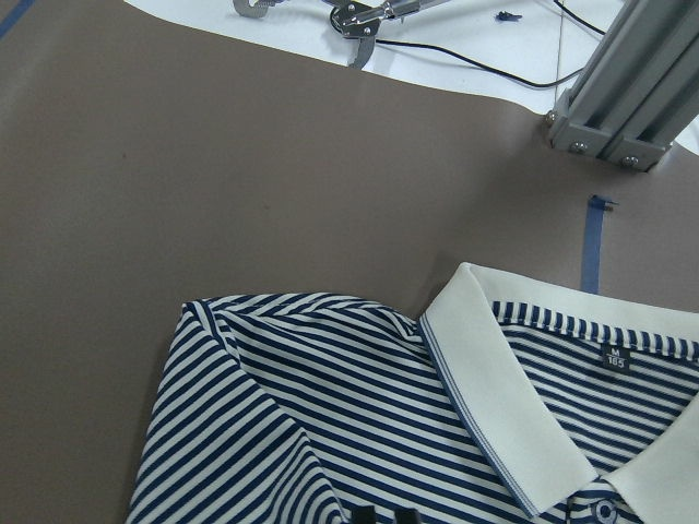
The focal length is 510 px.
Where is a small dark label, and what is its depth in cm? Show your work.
Position in the image: (615, 357)
Endpoints: (602, 356), (629, 361)
Apparent span = sqrt((629 - 602)**2 + (361 - 356)**2) = 27 px
True span ~ 1.4 cm
Depth = focal length * true span / apparent span = 510 * 1.4 / 27 = 26.4 cm
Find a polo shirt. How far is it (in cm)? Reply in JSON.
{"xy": [535, 401], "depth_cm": 24.6}
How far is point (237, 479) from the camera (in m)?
0.220
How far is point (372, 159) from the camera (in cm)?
31.2
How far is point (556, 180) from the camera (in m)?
0.316
